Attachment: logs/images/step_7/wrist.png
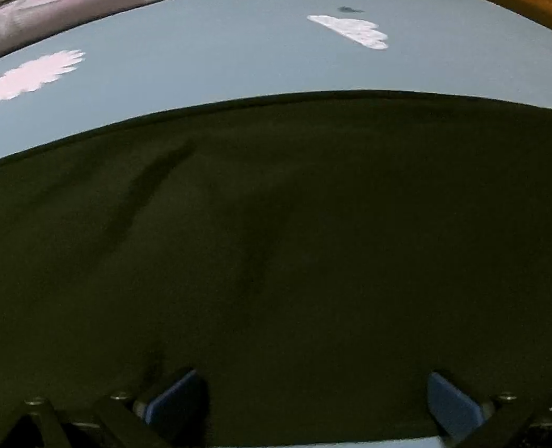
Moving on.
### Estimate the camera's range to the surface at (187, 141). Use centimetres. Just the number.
24.9

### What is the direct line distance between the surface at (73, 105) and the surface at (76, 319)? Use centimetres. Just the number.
23.8

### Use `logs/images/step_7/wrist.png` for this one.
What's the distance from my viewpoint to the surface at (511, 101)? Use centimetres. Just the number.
32.2

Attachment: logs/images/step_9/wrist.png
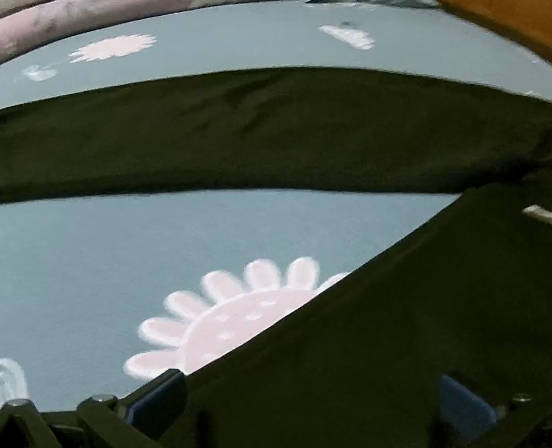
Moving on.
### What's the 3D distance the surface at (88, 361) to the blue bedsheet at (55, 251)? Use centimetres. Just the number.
9.8

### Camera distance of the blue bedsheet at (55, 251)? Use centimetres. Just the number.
25.0

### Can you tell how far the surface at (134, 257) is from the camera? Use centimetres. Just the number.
24.7

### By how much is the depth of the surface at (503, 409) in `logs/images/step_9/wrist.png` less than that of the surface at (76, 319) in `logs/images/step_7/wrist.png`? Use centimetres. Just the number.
7.5

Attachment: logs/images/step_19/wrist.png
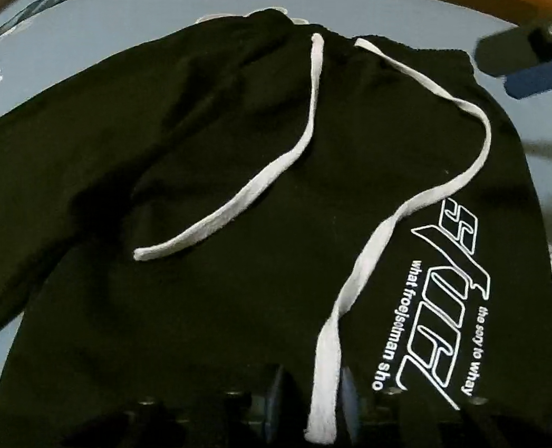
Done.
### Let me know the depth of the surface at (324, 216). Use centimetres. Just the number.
20.9

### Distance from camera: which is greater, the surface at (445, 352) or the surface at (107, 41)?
surface at (107, 41)

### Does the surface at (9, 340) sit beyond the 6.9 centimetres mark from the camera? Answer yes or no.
Yes

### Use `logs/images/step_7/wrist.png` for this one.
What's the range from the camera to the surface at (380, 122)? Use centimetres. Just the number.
26.1

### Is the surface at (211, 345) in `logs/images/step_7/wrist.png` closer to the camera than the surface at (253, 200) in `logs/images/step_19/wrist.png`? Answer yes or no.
Yes

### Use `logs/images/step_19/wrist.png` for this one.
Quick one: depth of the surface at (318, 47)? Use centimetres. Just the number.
30.5

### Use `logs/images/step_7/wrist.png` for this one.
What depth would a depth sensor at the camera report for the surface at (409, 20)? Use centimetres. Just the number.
49.0

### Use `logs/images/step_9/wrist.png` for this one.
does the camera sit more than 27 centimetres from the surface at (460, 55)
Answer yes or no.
Yes

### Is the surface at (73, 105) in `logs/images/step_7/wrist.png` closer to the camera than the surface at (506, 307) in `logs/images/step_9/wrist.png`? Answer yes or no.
No

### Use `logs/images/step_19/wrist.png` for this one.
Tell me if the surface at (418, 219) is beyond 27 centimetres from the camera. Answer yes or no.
No

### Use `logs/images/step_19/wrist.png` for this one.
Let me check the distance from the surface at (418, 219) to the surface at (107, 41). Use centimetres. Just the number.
45.5

